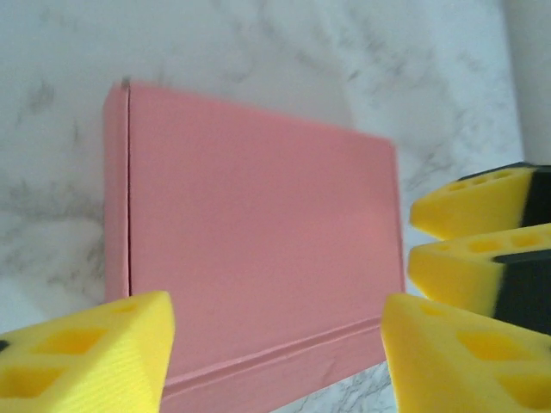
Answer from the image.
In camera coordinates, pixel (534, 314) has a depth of 11cm.
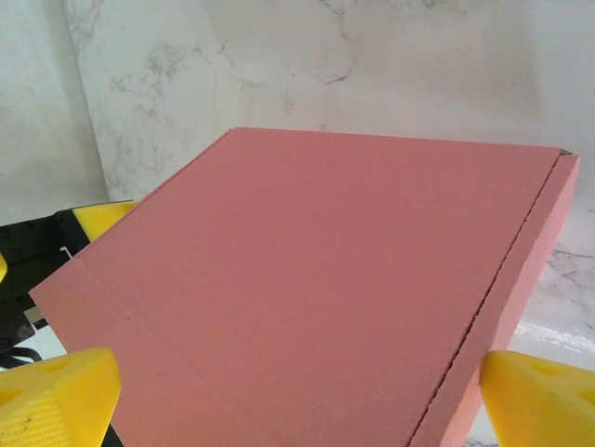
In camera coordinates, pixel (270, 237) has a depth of 14cm.
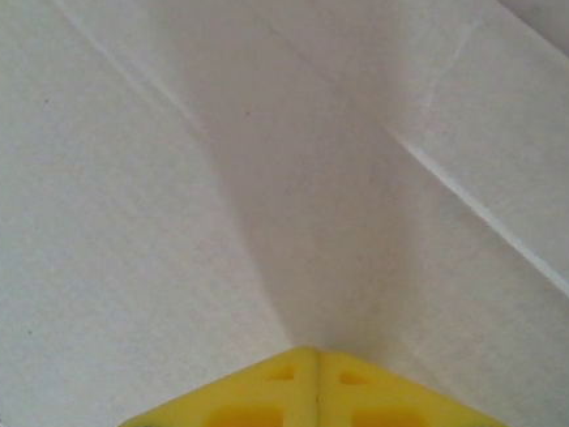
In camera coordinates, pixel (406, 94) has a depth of 8cm.
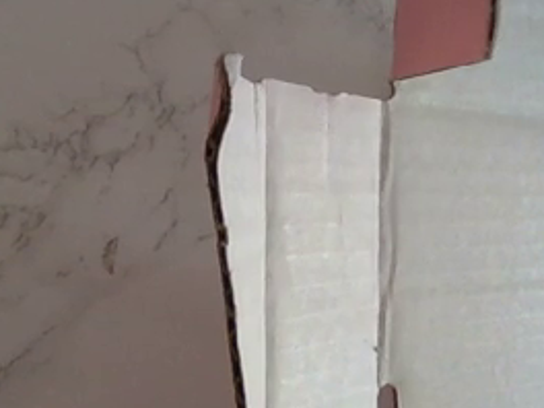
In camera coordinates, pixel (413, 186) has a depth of 12cm.
